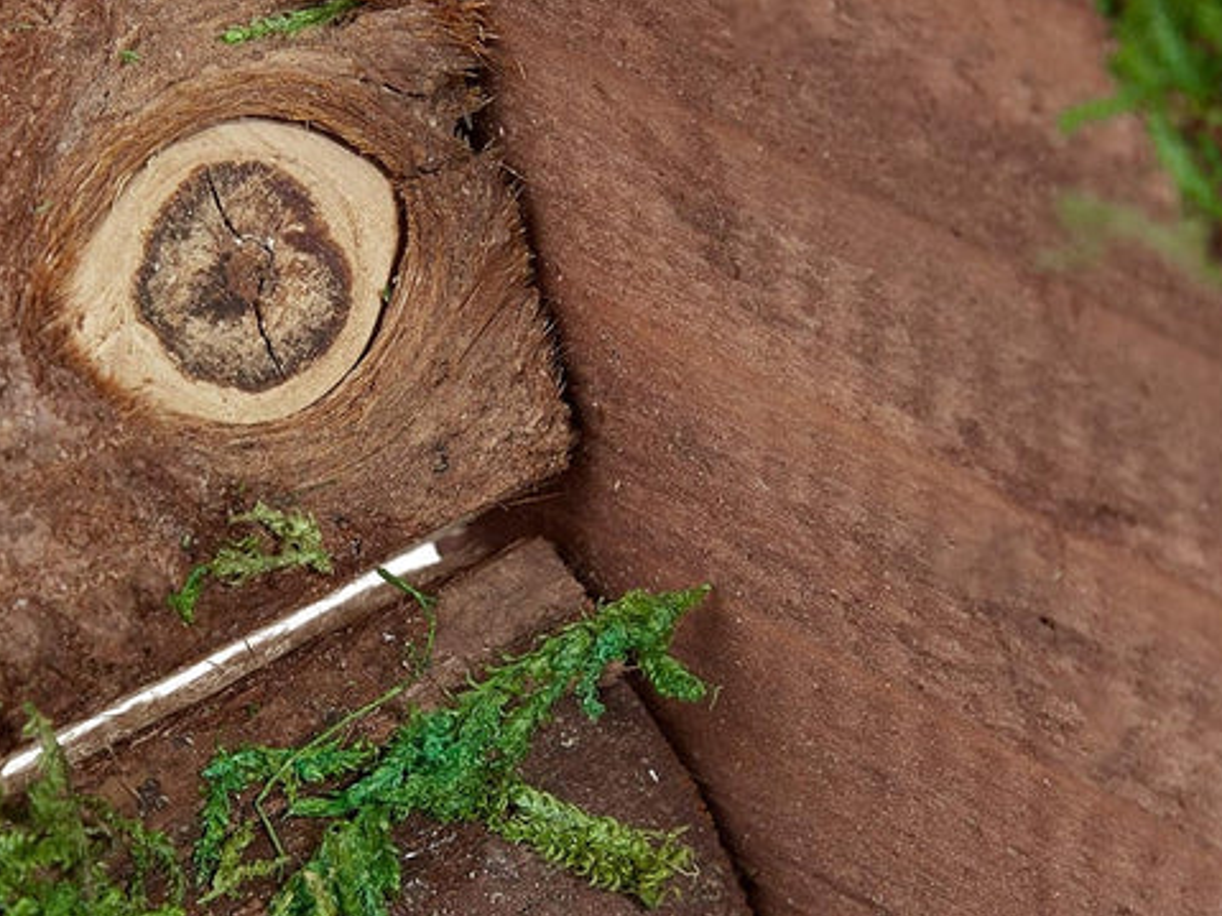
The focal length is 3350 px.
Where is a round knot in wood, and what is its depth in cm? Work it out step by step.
Position in the image: (238, 271)
Edge pixels: (98, 368), (383, 177)
Span in the image = sqrt((383 - 98)^2 + (368 - 177)^2) = 343 px
Physical span: about 1.5 cm
Distance from the camera = focal length * physical span / span in the image = 3350 * 1.5 / 343 = 14.7 cm
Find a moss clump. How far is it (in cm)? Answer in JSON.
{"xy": [256, 554], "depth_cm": 14.7}
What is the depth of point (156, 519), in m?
0.145
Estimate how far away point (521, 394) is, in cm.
15.2
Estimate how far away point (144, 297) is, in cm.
14.2
